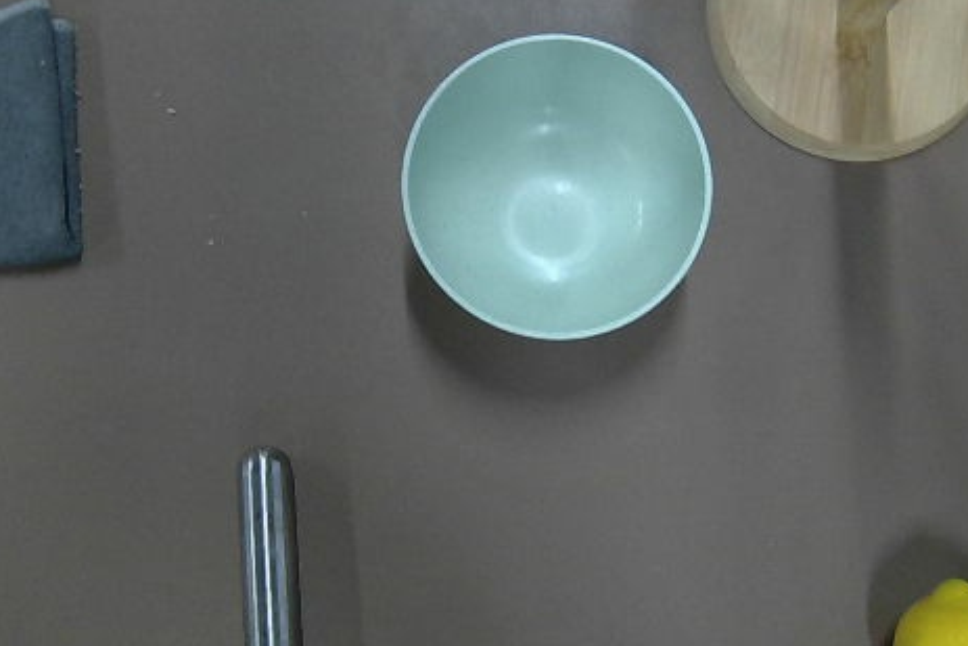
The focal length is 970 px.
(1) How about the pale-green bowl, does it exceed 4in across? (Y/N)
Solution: Y.
